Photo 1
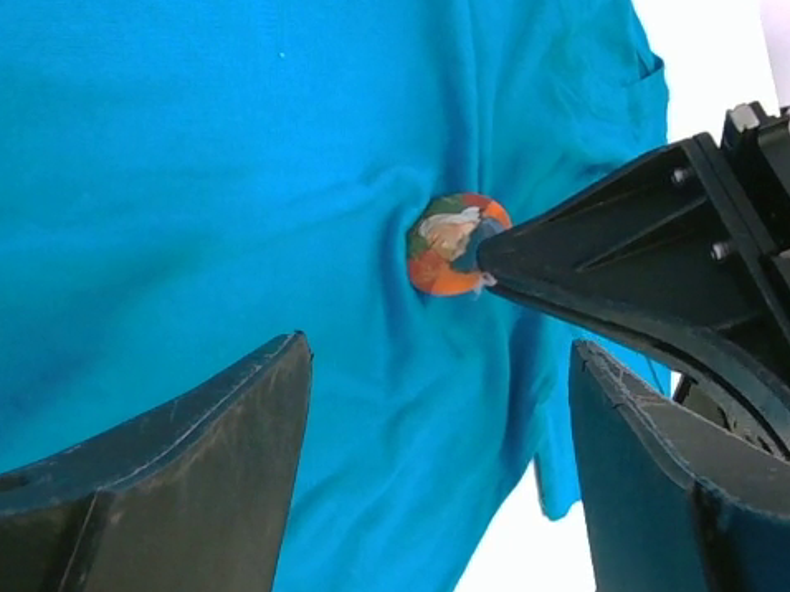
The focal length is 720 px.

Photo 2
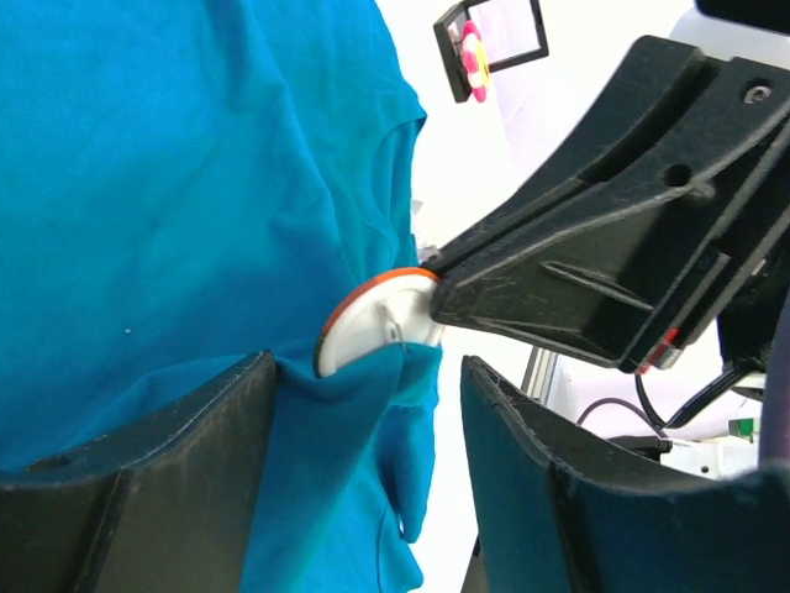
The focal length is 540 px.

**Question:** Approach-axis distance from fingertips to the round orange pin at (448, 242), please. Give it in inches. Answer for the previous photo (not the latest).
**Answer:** 3.8

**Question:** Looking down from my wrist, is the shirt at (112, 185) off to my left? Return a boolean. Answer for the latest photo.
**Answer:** True

